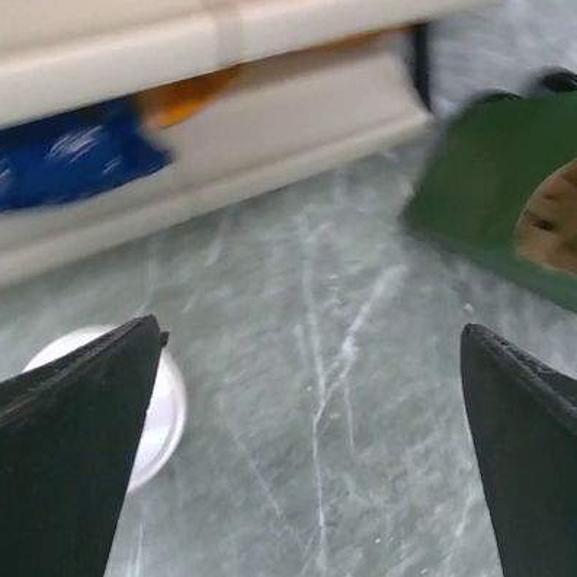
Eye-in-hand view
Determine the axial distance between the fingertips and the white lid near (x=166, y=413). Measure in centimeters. 5.0 cm.
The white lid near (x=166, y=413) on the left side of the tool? Yes.
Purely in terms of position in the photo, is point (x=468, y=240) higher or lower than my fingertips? Higher.
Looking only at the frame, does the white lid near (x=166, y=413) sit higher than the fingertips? No.
